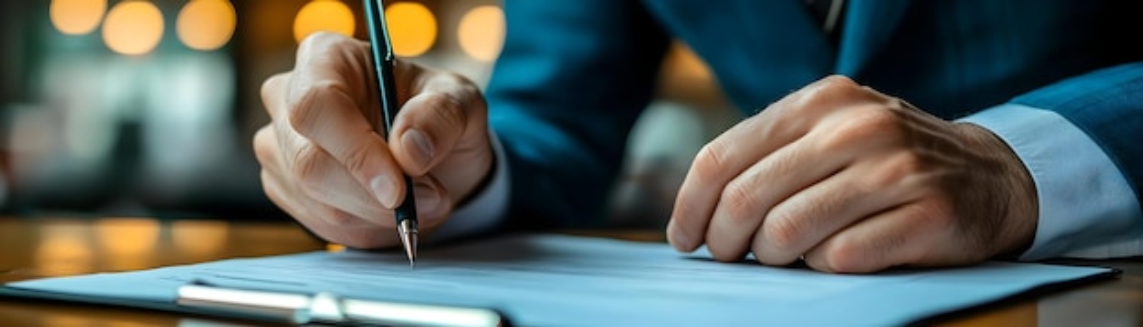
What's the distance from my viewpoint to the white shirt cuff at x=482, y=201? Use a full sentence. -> The distance between the lens and the white shirt cuff at x=482, y=201 is 106.8 cm.
